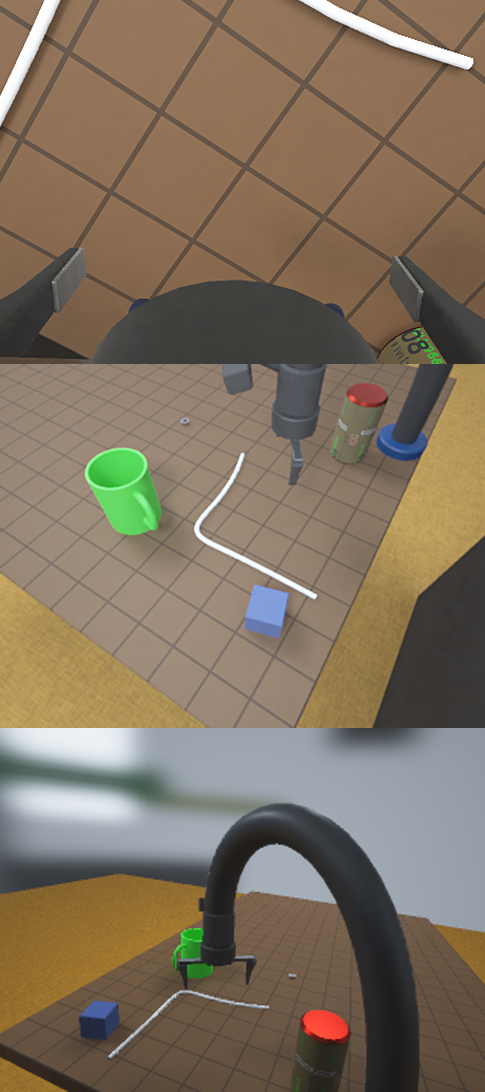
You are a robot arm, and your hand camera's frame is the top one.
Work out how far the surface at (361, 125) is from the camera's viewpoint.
21.5 cm from the camera.
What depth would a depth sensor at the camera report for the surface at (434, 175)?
Somewhere near 22.6 cm.
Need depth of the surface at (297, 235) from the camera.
Roughly 23.8 cm from the viewpoint.
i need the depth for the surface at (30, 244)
It's roughly 23.7 cm from the lens.
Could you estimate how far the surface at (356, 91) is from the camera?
That's 20.9 cm.
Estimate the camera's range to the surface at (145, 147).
That's 21.7 cm.
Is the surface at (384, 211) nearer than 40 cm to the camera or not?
yes
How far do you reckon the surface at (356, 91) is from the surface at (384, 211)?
It's about 7.5 cm.
